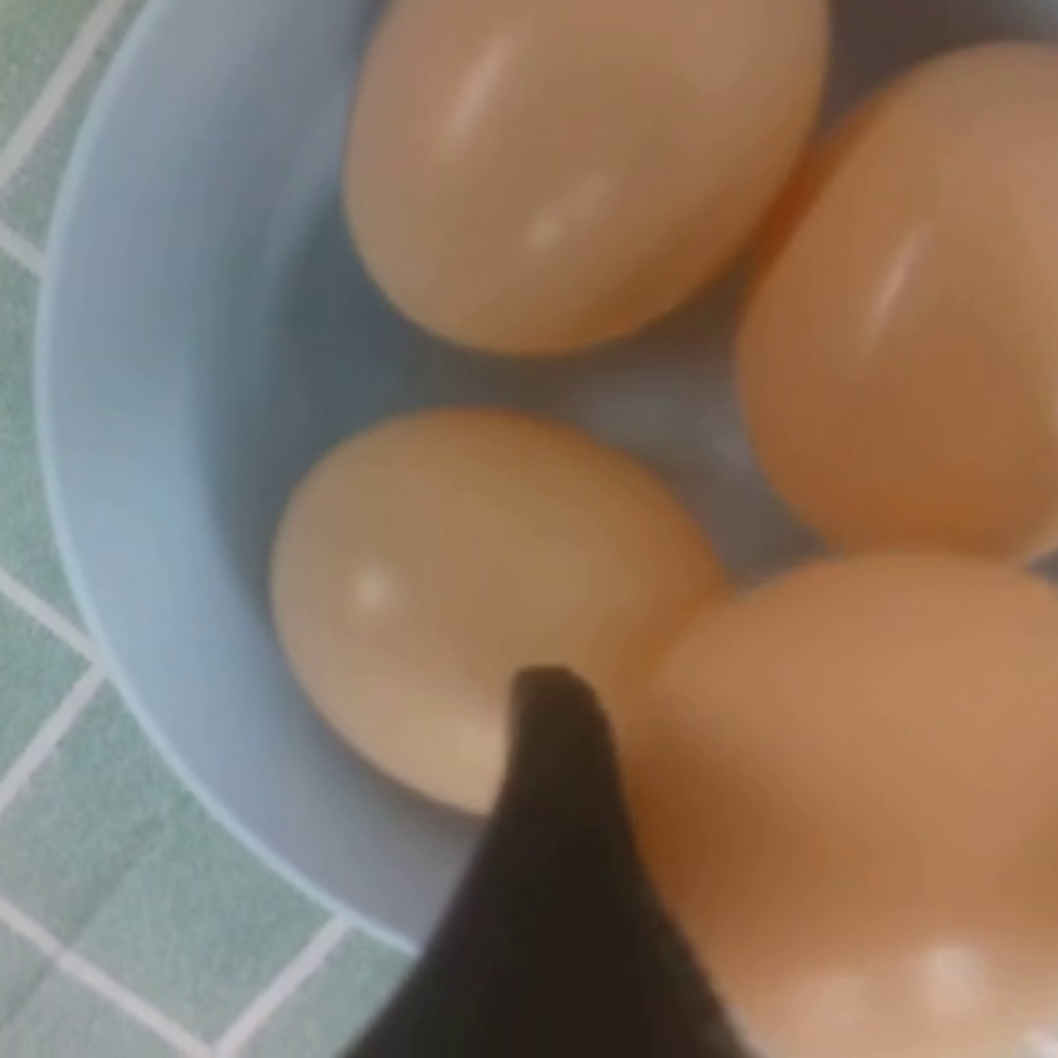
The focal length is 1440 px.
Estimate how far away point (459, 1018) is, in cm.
6.6
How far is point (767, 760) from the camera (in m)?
0.108
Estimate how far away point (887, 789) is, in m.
0.105
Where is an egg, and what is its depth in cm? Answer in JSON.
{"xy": [588, 91], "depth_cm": 13.2}
